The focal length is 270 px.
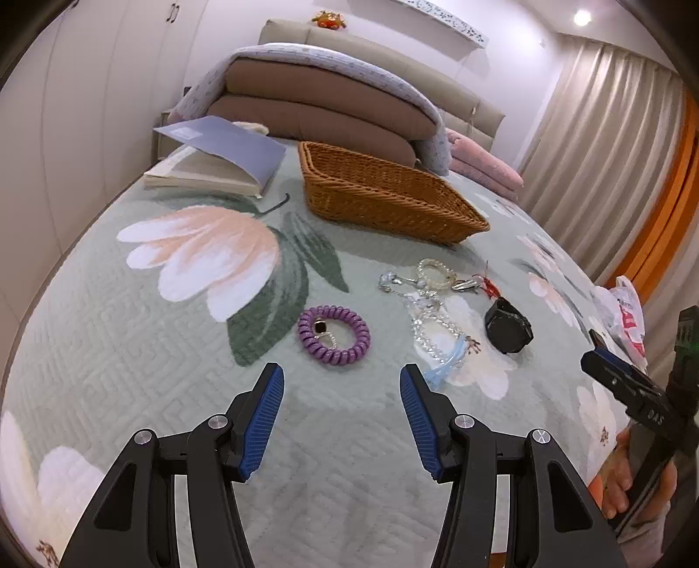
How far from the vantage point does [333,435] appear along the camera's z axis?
0.477ft

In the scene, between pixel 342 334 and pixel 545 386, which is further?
pixel 545 386

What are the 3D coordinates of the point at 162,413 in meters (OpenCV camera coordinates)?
(-0.102, 0.064, 0.117)

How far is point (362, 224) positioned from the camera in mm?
344

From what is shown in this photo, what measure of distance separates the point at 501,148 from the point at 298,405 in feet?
8.772

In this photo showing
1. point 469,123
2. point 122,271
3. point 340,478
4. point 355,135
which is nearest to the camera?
point 340,478

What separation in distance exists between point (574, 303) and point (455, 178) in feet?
2.645

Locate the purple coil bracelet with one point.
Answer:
(333,334)

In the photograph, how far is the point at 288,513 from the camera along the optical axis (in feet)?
0.340

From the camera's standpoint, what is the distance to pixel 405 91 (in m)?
0.593

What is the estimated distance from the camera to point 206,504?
0.042 metres

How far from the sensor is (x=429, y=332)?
238mm

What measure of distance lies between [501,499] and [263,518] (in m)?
0.168

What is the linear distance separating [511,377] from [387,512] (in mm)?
192

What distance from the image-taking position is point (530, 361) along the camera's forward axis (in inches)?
10.28

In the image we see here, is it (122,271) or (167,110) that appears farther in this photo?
(167,110)

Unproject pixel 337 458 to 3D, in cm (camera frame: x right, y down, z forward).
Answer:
(-0.4, 9.2, 13.5)

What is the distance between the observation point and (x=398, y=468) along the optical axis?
0.458 feet
